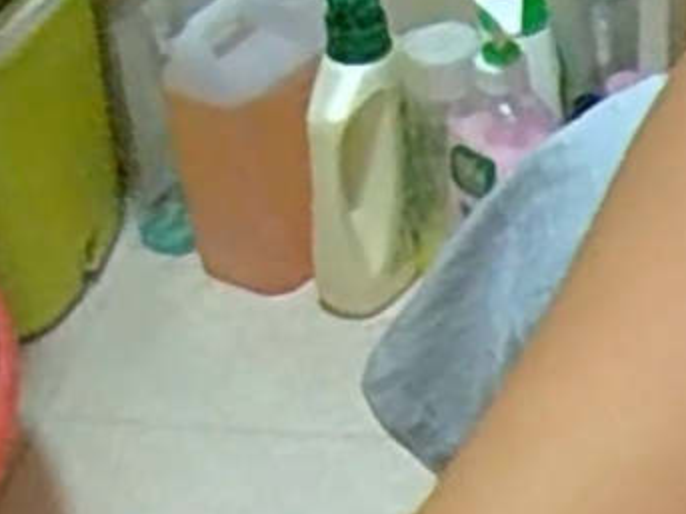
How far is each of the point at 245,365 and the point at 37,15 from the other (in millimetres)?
283

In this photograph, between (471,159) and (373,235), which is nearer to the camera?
(471,159)

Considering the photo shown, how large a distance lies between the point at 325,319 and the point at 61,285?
8.13 inches

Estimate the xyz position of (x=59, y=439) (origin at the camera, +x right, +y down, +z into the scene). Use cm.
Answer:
(-19.3, 12.4, 102.2)

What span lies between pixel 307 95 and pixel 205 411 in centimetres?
23.5

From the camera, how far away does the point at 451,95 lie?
1014 mm

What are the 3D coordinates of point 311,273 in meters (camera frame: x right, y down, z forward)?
(-0.024, 0.013, 1.156)

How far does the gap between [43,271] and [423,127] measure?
314 millimetres

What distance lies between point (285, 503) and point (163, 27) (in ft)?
1.230

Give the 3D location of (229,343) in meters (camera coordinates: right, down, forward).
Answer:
(-0.084, 0.064, 1.101)

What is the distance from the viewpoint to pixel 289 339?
1.106 metres

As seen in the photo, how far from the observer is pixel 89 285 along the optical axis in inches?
45.65

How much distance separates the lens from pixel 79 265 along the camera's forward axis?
115.7 centimetres

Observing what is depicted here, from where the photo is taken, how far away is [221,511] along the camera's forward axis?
3.172 feet

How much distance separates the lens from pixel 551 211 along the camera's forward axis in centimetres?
37.8

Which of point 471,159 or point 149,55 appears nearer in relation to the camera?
point 471,159

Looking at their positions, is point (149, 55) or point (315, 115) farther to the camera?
point (149, 55)

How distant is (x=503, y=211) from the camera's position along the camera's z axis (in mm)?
402

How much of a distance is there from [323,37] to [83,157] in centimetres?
20.1

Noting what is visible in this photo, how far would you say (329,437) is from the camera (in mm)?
1019

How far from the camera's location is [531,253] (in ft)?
1.259
